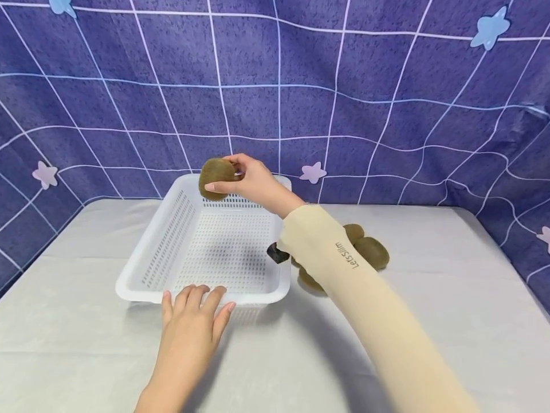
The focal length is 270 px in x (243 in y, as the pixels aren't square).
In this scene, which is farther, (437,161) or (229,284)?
(437,161)

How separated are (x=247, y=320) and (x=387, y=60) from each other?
1.695 ft

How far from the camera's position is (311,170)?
2.033 ft

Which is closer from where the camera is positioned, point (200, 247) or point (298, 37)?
point (298, 37)

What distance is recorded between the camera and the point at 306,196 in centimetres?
68.1

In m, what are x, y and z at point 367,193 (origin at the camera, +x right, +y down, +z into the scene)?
(0.234, -0.036, 0.682)

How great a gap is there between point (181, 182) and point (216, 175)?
23.4 centimetres

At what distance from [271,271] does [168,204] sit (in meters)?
0.26

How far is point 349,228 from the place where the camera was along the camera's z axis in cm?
58.1

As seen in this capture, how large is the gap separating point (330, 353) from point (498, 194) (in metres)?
0.49

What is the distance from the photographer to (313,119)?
0.54 metres

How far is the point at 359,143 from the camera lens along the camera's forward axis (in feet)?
1.88

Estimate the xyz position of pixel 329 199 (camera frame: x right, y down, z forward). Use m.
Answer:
(0.139, -0.021, 0.691)

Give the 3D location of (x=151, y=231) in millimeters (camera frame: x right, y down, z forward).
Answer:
(-229, 52, 517)

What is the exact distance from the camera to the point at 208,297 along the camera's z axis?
37.4 cm

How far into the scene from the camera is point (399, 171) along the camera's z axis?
0.61 metres

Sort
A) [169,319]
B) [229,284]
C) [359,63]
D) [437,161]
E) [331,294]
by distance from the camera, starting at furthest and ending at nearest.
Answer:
1. [437,161]
2. [229,284]
3. [359,63]
4. [169,319]
5. [331,294]

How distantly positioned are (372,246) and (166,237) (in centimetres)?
41.2

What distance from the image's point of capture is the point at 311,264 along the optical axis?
329 millimetres

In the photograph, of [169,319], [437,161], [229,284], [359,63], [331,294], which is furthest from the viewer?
[437,161]

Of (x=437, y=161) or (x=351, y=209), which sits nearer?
(x=437, y=161)

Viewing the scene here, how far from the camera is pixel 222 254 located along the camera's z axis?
23.21 inches

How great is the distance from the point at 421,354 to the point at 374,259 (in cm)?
27.8
